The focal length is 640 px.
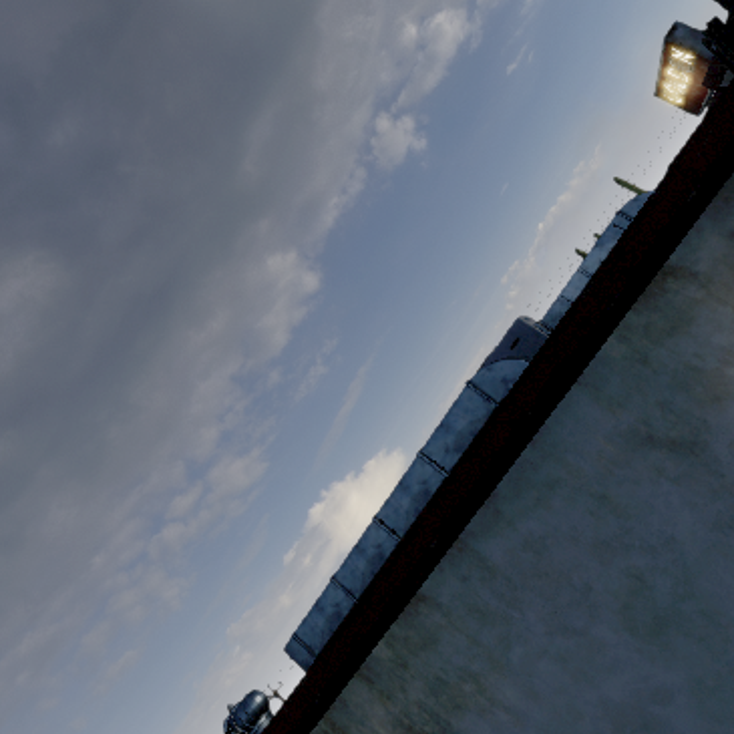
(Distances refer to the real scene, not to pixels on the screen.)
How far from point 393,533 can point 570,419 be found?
4.23 metres

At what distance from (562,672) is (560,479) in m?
1.17

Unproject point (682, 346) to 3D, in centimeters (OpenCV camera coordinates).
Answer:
(169, -12, 360)

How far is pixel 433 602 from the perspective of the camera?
14.1ft

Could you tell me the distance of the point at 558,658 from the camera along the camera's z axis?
404 centimetres

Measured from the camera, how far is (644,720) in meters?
3.90

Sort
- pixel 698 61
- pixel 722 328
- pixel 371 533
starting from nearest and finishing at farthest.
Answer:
pixel 722 328 < pixel 371 533 < pixel 698 61

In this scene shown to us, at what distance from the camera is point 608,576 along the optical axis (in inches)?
153

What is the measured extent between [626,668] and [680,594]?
1.83 ft

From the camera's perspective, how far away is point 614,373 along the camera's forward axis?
3.73 m

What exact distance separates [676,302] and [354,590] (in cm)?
563

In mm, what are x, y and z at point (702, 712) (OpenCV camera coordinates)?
(1837, 1892, 3786)

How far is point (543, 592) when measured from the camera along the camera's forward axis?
4.02 metres

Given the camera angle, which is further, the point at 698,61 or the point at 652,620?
the point at 698,61

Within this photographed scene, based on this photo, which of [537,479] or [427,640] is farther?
[427,640]

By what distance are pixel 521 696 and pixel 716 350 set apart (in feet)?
7.79

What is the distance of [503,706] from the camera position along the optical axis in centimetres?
419

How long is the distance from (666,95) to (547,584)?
842 inches

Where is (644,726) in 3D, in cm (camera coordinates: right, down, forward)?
(157, 204, 391)

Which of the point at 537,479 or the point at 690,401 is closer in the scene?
the point at 690,401

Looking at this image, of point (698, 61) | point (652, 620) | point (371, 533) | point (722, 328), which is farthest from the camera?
point (698, 61)

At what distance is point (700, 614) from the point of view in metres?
3.73

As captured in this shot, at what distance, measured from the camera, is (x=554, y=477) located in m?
3.92
